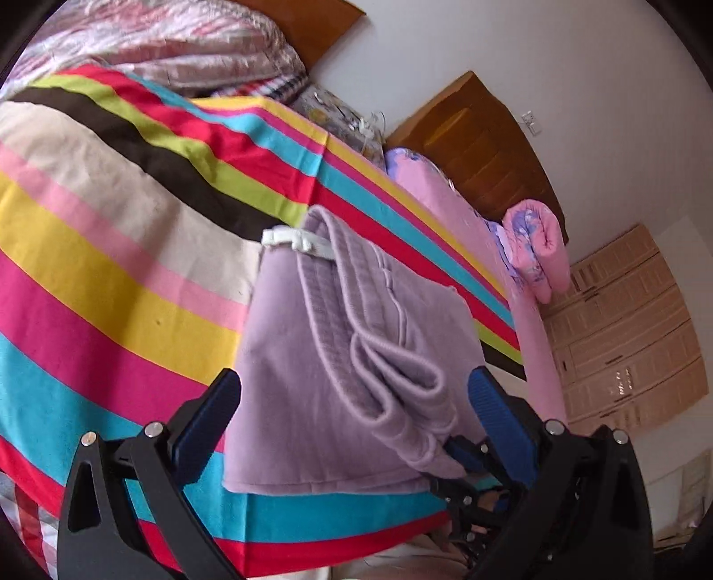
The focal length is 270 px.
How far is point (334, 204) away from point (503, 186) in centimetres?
164.9

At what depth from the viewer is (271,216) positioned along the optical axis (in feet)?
0.879

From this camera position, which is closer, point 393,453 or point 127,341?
point 127,341

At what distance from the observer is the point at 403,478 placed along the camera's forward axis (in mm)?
181

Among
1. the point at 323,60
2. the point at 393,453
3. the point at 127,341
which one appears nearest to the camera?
the point at 127,341

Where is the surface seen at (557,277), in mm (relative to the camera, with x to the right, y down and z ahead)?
(1341, -111, 1472)

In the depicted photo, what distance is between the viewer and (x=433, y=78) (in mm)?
1128

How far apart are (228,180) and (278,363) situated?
0.199 meters

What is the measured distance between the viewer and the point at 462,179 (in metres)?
1.493

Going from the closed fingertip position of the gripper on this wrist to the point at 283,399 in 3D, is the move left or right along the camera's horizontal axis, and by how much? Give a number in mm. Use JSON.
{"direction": "left", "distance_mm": 44}

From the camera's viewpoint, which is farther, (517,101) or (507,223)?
(507,223)

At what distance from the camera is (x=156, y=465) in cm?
4.7

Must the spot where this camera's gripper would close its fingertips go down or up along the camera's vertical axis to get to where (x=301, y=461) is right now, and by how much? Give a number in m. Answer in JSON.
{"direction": "down", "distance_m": 0.068}

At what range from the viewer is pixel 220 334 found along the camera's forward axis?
0.606 feet

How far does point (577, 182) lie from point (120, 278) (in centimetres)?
254.8

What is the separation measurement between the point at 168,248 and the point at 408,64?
1.549 meters

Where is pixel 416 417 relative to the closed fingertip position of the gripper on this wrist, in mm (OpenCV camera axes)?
(40, 44, 31)

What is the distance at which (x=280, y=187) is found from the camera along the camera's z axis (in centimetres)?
29.7

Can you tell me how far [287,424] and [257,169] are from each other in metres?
0.271

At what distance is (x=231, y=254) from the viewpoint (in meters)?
0.219

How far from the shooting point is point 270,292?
189 millimetres

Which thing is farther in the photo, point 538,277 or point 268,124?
point 538,277

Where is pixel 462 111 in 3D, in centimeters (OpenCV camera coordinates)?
(58.2, -99.3, 117.6)

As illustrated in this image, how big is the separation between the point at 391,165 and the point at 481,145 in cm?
60.0

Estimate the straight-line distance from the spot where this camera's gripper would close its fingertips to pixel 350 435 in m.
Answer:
0.073

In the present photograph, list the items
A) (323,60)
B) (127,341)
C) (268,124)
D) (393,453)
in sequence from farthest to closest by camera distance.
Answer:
(323,60) > (268,124) > (393,453) > (127,341)

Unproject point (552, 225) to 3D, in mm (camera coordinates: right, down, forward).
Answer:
(1209, -423, 1338)
